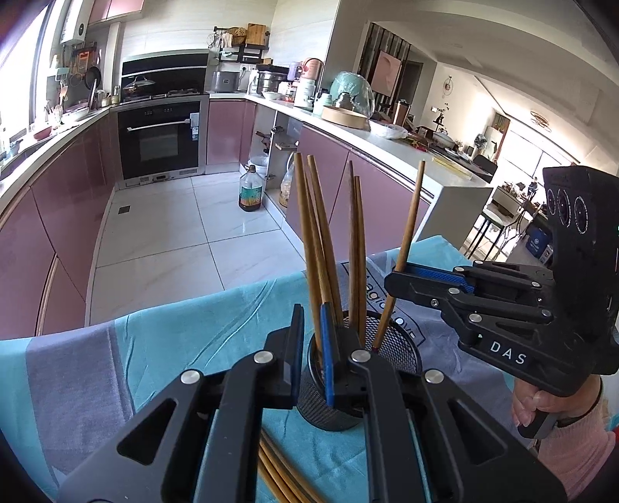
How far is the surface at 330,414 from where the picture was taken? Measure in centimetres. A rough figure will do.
Estimated at 16 centimetres.
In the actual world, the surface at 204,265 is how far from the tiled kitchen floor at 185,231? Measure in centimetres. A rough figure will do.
They're about 35 centimetres apart.
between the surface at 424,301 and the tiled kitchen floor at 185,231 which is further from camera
The tiled kitchen floor at 185,231 is farther.
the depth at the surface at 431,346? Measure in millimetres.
Roughly 276 millimetres.
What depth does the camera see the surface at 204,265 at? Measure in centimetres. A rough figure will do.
The surface at 204,265 sits about 124 centimetres away.
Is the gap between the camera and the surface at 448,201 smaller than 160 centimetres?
Yes.
